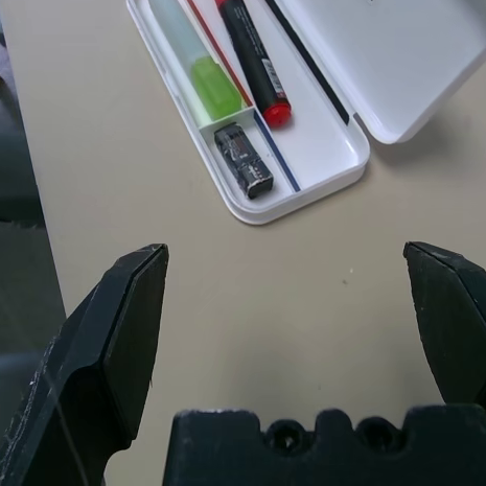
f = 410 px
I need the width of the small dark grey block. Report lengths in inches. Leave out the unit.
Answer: 0.7
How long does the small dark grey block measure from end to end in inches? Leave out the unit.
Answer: 1.8
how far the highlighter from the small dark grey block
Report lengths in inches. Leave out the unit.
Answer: 3.4
